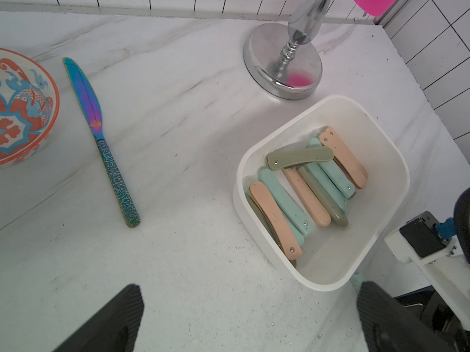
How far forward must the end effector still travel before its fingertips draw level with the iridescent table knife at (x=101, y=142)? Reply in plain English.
Counting only the direction the gripper points, the iridescent table knife at (x=101, y=142) is ahead of the jaw tips by 18.3 centimetres.

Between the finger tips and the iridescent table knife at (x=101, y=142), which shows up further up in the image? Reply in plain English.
In the image, the iridescent table knife at (x=101, y=142) appears further up.

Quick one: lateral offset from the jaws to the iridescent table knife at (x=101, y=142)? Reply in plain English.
Compared with the fingertips, the iridescent table knife at (x=101, y=142) sits off to the side by 16.1 centimetres left.

